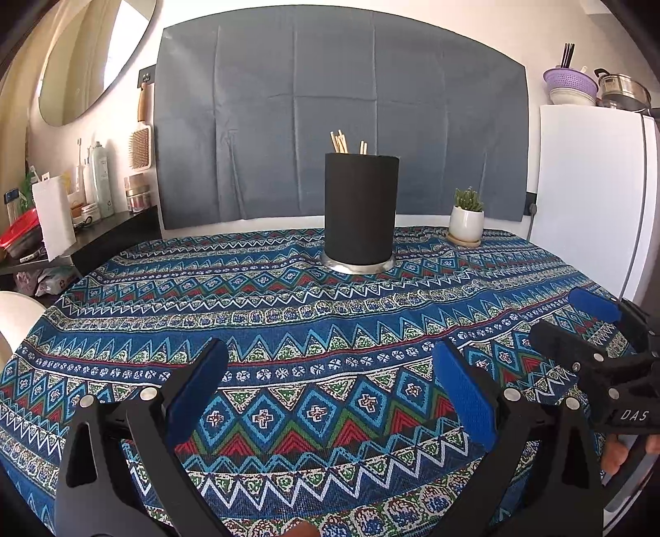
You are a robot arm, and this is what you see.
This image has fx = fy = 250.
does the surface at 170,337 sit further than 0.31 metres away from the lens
No.
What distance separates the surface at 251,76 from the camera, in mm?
465 millimetres.
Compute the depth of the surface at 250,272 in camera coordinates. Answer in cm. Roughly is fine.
36 centimetres.
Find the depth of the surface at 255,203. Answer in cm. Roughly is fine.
61 centimetres.
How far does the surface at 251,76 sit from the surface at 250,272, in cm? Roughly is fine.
49 centimetres.
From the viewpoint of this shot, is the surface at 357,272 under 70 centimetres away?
Yes.
